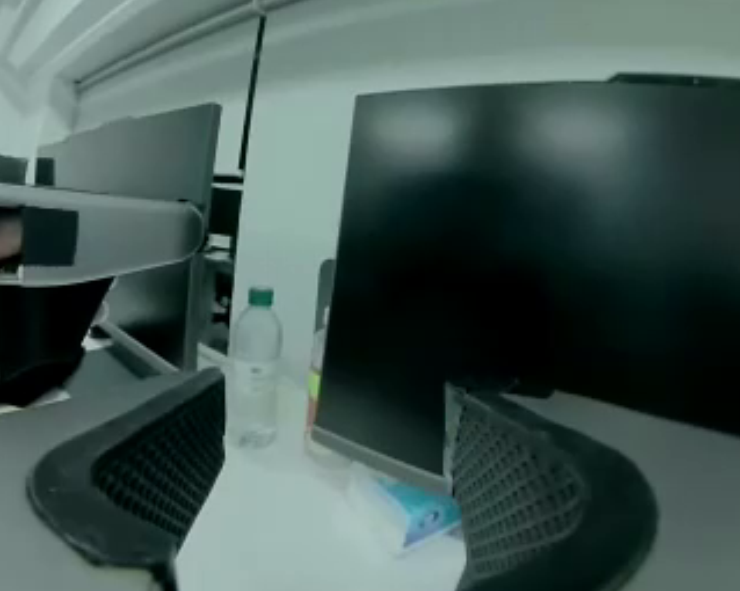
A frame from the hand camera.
Tell me whether the small blue-white packet at (409, 511) is closer to the camera than the spot at pixel (73, 130).
yep
How far off is the spot at pixel (557, 147) from whoever took this picture in centimetres?
20.2 cm
I want to know how far the spot at pixel (59, 5) is from the camera. Measure in centimetres.
97.4 cm
What's the distance between the small blue-white packet at (409, 511) and the spot at pixel (353, 406) in centimetres?
11.3 cm
